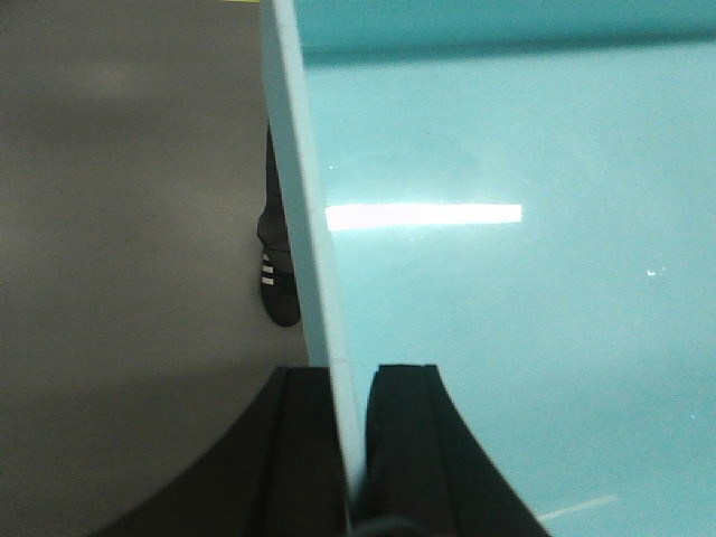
Which is further into the scene, the spot at 689,496 or the pale turquoise rectangular plastic bin at pixel 503,336?
The spot at 689,496.
Which is further into the scene, the spot at 423,263 or the spot at 623,181?
The spot at 623,181.
Which is further into the scene, the spot at 650,303 or the spot at 470,320?
The spot at 650,303.
What's the range from the camera to the spot at 539,397? Answer in mm.
200 mm.
From this vantage point, how far off is the spot at 570,398? Answer in mm.
206 mm.
